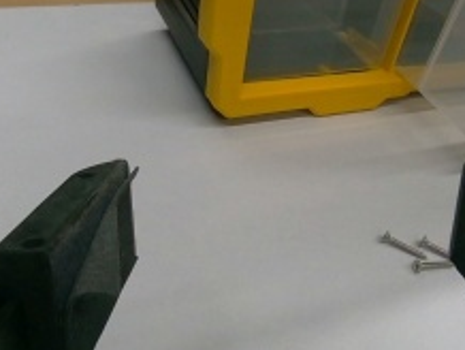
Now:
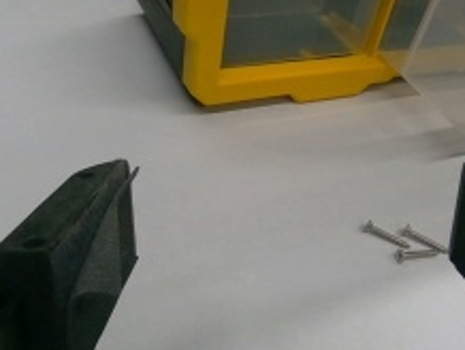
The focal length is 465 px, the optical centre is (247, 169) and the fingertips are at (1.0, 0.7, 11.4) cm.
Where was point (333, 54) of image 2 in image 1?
[352, 69]
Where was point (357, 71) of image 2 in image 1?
[374, 86]
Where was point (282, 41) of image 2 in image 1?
[302, 56]
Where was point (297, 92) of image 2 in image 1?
[316, 106]
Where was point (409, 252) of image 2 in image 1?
[426, 263]
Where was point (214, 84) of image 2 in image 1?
[236, 97]
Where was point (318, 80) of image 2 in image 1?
[337, 94]
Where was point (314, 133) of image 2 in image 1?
[332, 146]
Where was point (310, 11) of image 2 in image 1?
[329, 28]
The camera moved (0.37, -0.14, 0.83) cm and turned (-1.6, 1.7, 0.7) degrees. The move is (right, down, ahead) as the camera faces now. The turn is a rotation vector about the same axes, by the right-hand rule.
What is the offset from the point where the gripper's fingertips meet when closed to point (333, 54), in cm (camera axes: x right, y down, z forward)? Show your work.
In image 1: (352, 69)
Lens distortion: small
Corrected for the turn = (352, 69) rotated by (1.6, -1.7, -0.7) degrees = (337, 55)
Shift in x = 337 − 333 = 4 px, too small to triangulate
Estimated depth ≈ 31.7 cm
Right of the camera = (x − centre x) × depth ÷ focal length = (333 − 247) × 31.7 ÷ 465 = 5.9 cm
Down from the camera = (y − centre y) × depth ÷ focal length = (54 − 169) × 31.7 ÷ 465 = -7.8 cm
Offset = (right, down, depth) − fingertips = (5.9, -7.8, 31.7) − (1.0, 0.7, 11.4) = (4.9, -8.5, 20.3) cm
Is that point where the fingertips would close? no
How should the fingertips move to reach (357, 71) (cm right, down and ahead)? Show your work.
In image 1: (374, 86)
Lens distortion: small
Corrected for the turn = (374, 86) rotated by (1.6, -1.7, -0.7) degrees = (359, 72)
Shift in x = 359 − 357 = 2 px, too small to triangulate
Estimated depth ≈ 31.6 cm
Right of the camera = (x − centre x) × depth ÷ focal length = (357 − 247) × 31.6 ÷ 465 = 7.5 cm
Down from the camera = (y − centre y) × depth ÷ focal length = (71 − 169) × 31.6 ÷ 465 = -6.7 cm
Offset = (right, down, depth) − fingertips = (7.5, -6.7, 31.6) − (1.0, 0.7, 11.4) = (6.5, -7.4, 20.2) cm
Is that point where the fingertips would close? no
